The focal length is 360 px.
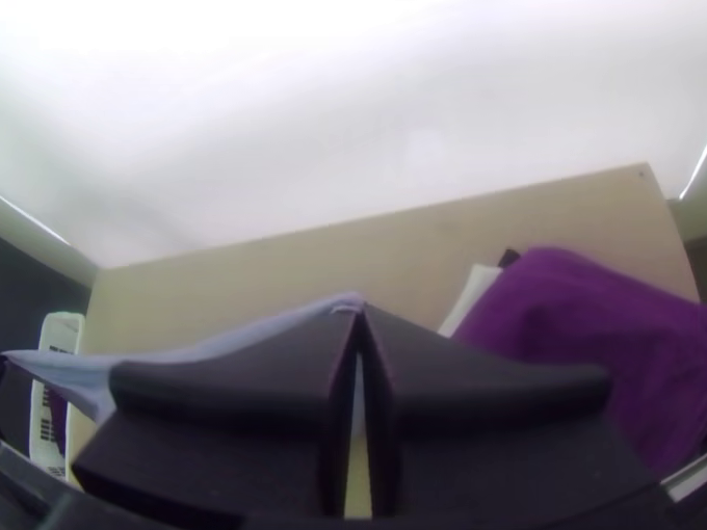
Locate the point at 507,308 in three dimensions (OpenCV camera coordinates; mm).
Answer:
(135, 41, 292)

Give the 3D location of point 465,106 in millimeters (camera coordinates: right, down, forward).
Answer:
(161, -225, 458)

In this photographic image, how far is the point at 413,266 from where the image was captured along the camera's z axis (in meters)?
0.46

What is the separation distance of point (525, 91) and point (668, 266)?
1.022 ft

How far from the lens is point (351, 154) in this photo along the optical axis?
0.56 meters

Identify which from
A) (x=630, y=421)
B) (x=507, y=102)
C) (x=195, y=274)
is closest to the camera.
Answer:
(x=630, y=421)

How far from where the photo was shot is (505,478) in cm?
3.3

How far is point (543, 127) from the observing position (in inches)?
18.71

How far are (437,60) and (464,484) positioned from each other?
47.0cm

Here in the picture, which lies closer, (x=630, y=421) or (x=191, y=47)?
(x=630, y=421)

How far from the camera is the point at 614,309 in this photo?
0.24 meters

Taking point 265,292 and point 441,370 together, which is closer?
point 441,370

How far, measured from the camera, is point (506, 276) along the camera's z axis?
31.6 centimetres

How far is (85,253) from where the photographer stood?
1.01 metres

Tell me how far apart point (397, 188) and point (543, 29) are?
382 mm

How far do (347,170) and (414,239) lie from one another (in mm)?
202

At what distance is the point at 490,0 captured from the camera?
305 millimetres

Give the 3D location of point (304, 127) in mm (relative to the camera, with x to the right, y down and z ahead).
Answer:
(-76, -208, 511)

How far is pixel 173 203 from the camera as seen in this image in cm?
71.1

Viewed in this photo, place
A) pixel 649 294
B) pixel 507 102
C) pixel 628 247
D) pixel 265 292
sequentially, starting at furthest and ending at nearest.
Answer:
1. pixel 265 292
2. pixel 507 102
3. pixel 628 247
4. pixel 649 294

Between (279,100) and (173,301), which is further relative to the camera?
(173,301)

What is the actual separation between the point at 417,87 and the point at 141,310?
666 mm

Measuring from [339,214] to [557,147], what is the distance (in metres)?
0.44
